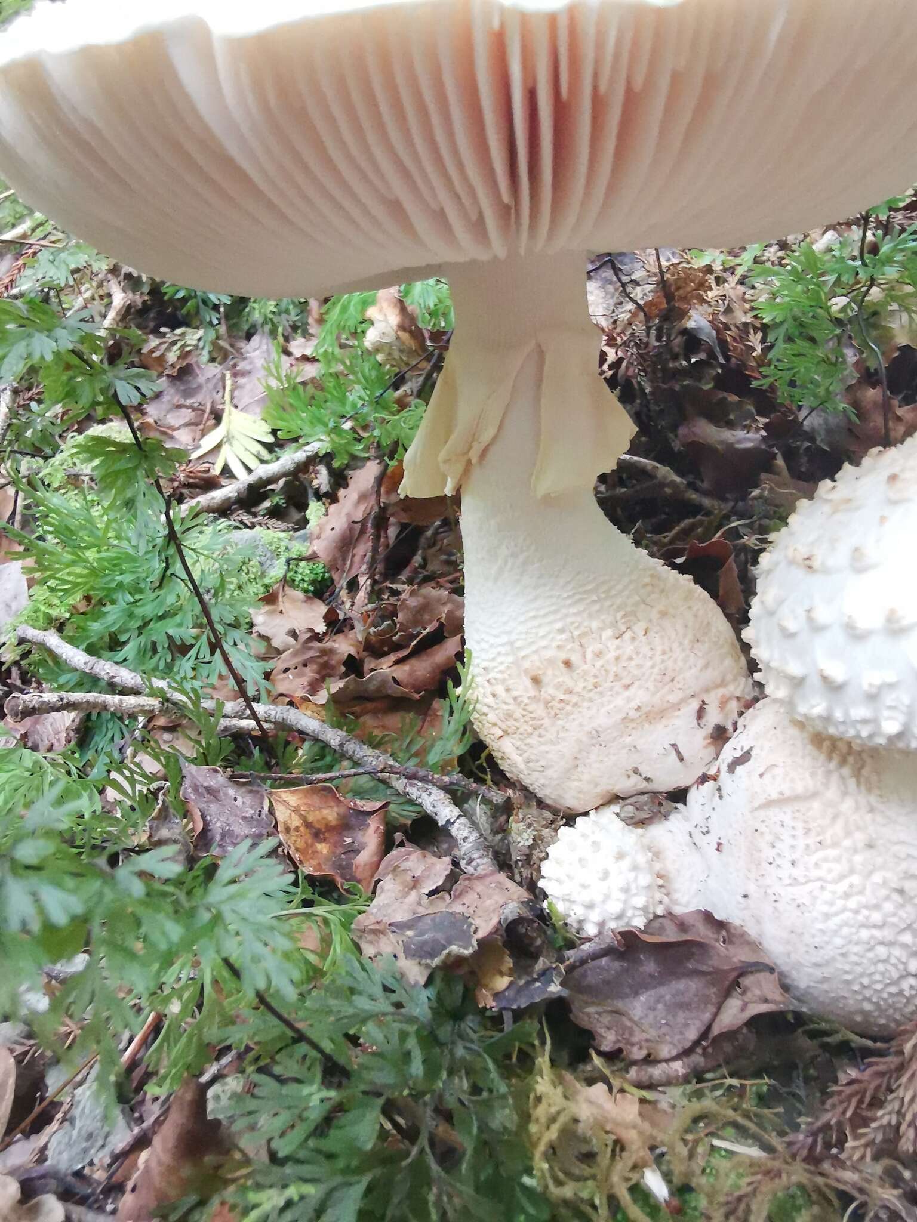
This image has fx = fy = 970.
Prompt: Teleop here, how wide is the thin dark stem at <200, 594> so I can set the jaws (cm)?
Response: Approximately 0.2 centimeters.

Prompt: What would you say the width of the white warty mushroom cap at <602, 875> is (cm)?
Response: Approximately 2.7 centimeters.

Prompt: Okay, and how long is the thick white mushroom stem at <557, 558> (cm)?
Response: Approximately 13.7 centimeters.

